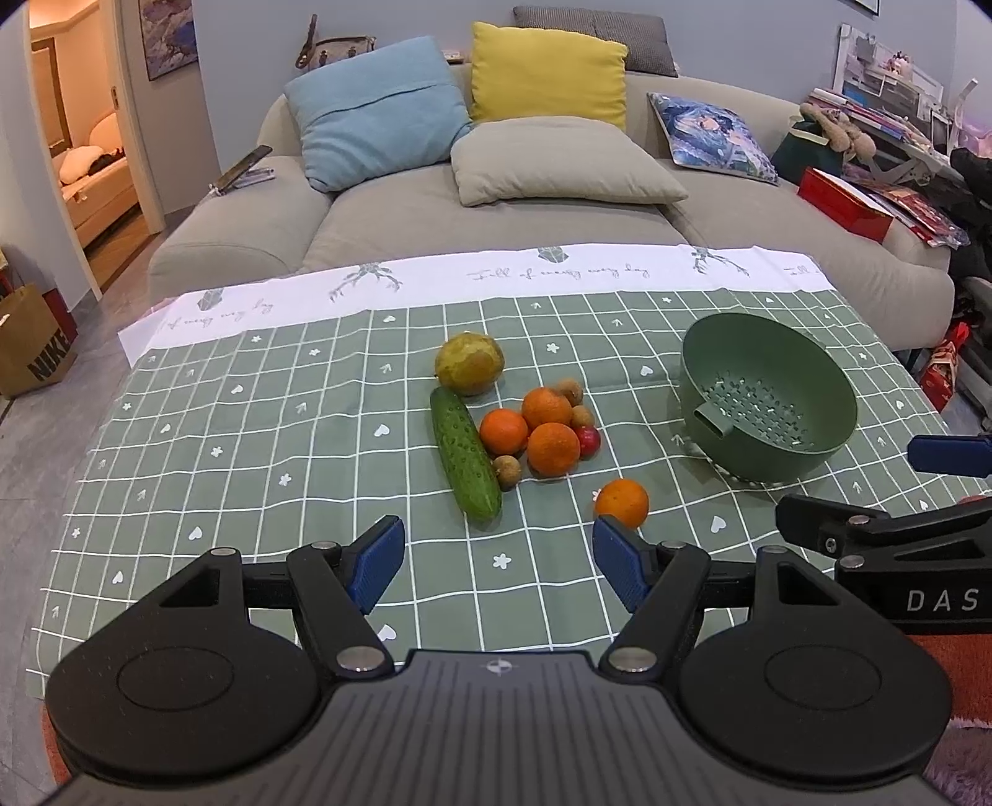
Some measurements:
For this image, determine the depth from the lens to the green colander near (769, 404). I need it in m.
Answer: Close to 0.460 meters.
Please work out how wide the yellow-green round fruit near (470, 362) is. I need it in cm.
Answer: It measures about 6.2 centimeters.
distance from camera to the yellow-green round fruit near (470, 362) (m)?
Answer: Looks like 0.440 meters.
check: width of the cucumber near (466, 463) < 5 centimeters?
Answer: Yes
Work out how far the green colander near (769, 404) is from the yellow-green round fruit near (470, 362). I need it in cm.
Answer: 33.8 centimeters
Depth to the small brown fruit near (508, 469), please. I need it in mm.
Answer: Looks like 386 millimeters.
